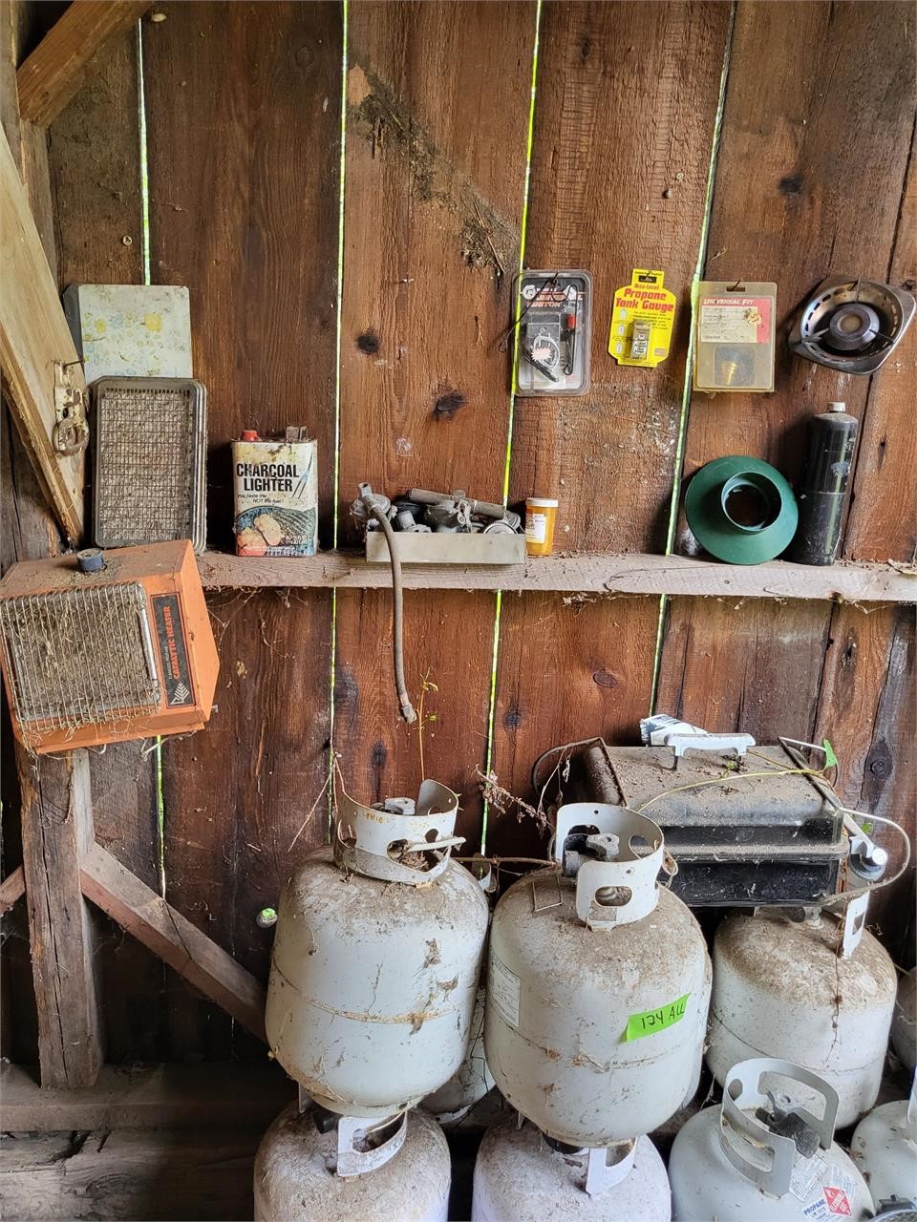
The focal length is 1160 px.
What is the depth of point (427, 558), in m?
1.80
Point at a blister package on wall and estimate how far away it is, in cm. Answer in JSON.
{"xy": [554, 332], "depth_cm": 185.2}
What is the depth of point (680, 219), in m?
1.83
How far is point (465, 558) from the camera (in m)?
1.80
